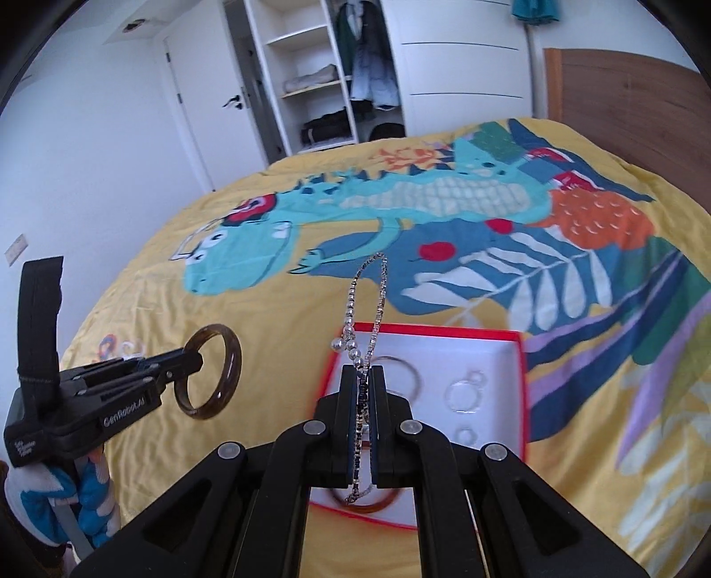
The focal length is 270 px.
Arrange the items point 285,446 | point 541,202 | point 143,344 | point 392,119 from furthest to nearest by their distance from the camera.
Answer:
point 392,119
point 541,202
point 143,344
point 285,446

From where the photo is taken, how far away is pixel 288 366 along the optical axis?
0.339 meters

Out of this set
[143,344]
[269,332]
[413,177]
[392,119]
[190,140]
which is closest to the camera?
[269,332]

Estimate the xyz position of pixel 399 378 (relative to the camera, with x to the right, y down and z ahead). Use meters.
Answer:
(0.042, 0.083, 0.296)

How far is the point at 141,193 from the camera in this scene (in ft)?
4.605

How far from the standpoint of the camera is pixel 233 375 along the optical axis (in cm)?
15.8

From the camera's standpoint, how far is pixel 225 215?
799 millimetres

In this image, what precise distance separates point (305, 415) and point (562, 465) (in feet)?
0.915

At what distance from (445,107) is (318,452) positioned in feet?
5.032

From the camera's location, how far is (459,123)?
114.7 centimetres

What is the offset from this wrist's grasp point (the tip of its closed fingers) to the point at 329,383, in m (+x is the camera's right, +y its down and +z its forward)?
(-0.035, 0.048, 0.153)

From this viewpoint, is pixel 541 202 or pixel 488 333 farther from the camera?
pixel 541 202

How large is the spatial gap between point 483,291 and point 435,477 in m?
0.331

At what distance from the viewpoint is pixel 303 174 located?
85.9cm

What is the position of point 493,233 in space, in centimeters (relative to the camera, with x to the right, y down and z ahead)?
(23.2, -12.4, 43.5)

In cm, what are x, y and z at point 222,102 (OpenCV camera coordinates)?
(-96.2, -139.2, 133.1)

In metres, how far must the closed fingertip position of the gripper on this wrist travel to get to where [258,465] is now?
0.072

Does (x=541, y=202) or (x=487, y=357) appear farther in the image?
(x=541, y=202)

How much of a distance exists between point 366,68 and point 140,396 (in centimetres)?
157.7

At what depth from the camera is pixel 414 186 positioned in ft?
2.030

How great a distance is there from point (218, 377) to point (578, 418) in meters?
0.450

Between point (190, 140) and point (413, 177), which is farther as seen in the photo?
point (190, 140)

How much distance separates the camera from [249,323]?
1.340 feet

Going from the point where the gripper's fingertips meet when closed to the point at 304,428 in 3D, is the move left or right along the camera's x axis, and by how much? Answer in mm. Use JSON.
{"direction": "left", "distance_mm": 19}

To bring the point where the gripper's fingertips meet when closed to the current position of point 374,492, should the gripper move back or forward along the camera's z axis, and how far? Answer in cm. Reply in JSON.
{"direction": "forward", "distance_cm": 8.6}

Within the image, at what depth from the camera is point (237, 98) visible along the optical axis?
127.7cm

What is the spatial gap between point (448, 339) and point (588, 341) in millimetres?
184
